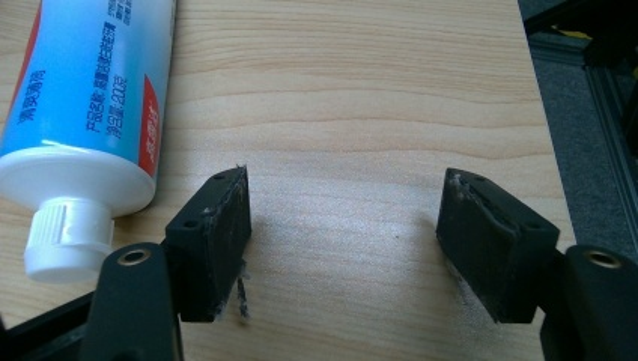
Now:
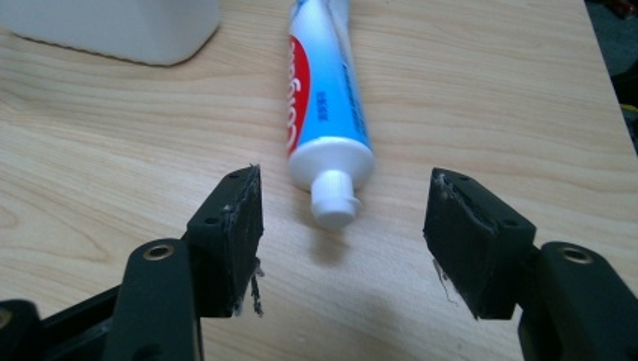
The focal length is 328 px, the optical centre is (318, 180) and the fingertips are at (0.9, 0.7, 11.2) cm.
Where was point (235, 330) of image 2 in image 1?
out of view
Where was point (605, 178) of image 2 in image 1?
[503, 138]
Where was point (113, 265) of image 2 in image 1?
out of view
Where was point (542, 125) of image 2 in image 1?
[428, 75]
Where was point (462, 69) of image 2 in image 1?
[330, 10]
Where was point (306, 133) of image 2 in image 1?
[6, 141]
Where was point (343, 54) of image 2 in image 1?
[120, 7]
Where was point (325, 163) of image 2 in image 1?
[47, 186]
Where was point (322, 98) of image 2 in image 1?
[37, 82]
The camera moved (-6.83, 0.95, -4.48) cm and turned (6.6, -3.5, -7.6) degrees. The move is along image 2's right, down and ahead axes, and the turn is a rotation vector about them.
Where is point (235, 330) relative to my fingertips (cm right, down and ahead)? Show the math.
Same point in image 1: out of view, so can't triangulate
Estimated depth: about 12.3 cm
Right of the camera = (x - centre x) * depth / focal length = (235 - 318) * 12.3 / 328 = -3.1 cm
Down from the camera = (y - centre y) * depth / focal length = (330 - 180) * 12.3 / 328 = 5.6 cm
Offset = (right, down, depth) - fingertips = (-3.1, 5.6, 12.3) - (0.9, 0.7, 11.2) = (-4.0, 4.9, 1.1) cm
Between the fingers? no
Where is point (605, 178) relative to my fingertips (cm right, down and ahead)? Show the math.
Same point in image 1: (503, 138)
Lens distortion: small
Corrected for the turn = (503, 138) rotated by (-6.6, 3.5, 7.6) degrees = (531, 202)
Disparity in x = 531 - 605 = -74 px
Pixels from centre = 531 - 318 = 213 px
Depth = (focal length * move right - pixels from centre * move ahead) / disparity = (328 * (-6.83) - 213 * (-4.48)) / (-74) = (-2240.24 - (-954.24)) / (-74) = -1286 / (-74) = 17.4 cm
Right of the camera: about 15.4 cm
Down from the camera: about -0.1 cm
Offset = (right, down, depth) - fingertips = (15.4, -0.1, 17.4) - (0.9, 0.7, 11.2) = (14.5, -0.8, 6.2) cm
Between the fingers? no
